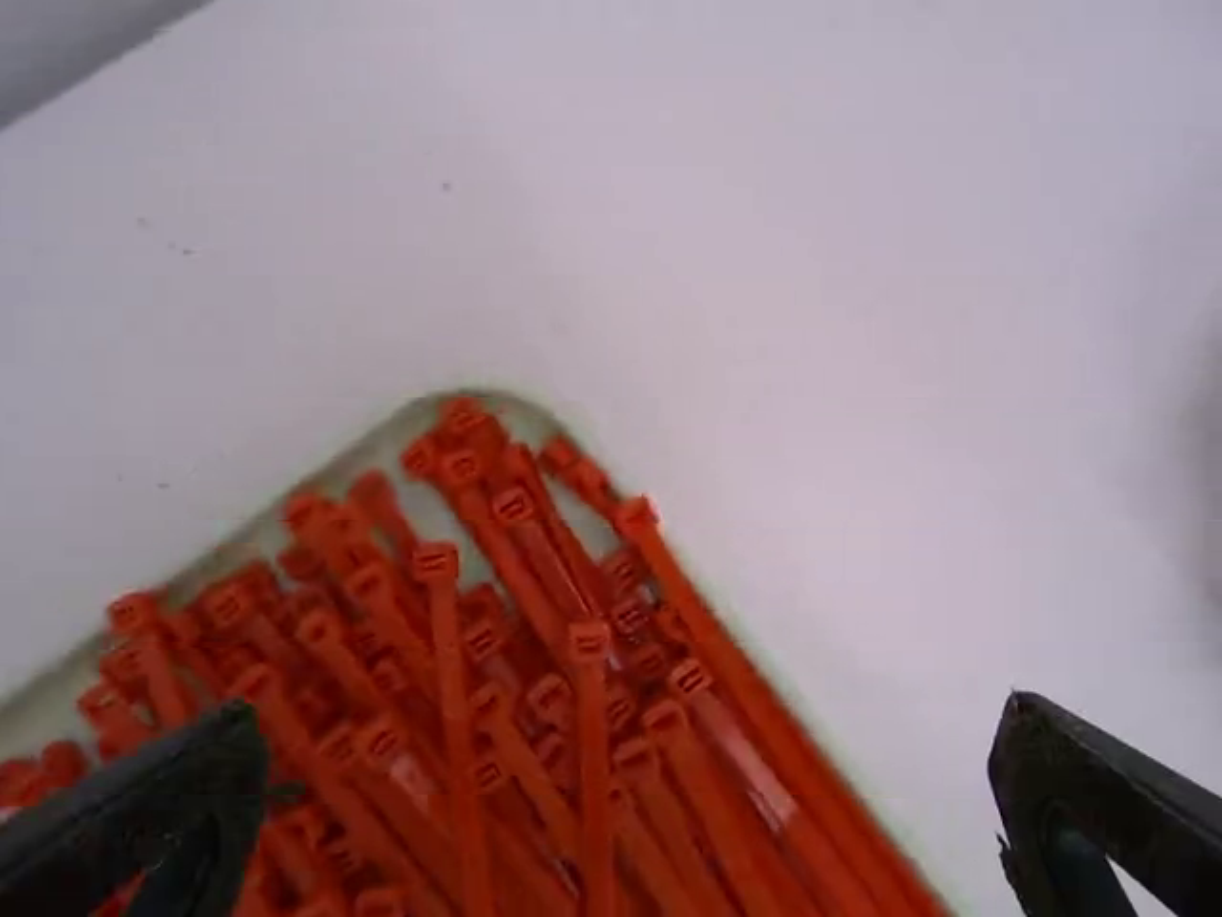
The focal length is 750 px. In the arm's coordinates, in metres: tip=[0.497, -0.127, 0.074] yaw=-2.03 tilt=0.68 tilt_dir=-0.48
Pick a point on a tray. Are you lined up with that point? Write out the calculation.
Tray: at (409, 411)
Spot straight below the gripper: (625, 693)
Error right in the picture: about -0.053 m
Error up in the picture: about 0.066 m
Picture right, in the arm's axes = (cos(yaw), sin(yaw)) = (cos(-2.03), sin(-2.03)) = (-0.443, -0.896)
Picture up, in the arm's axes = (-sin(yaw), cos(yaw)) = (0.896, -0.443)
Move = error right * picture right + error up * picture up = -0.053 * (-0.443, -0.896) + 0.066 * (0.896, -0.443) = (0.083, 0.018) m
Target = tip + move = (0.497, -0.127) + (0.083, 0.018) = (0.580, -0.109) m
Length of the move = sqrt(0.083^2 + 0.018^2) = 0.085 m
Lined up (within 0.02 m)? 0.085 >= 0.02, so no
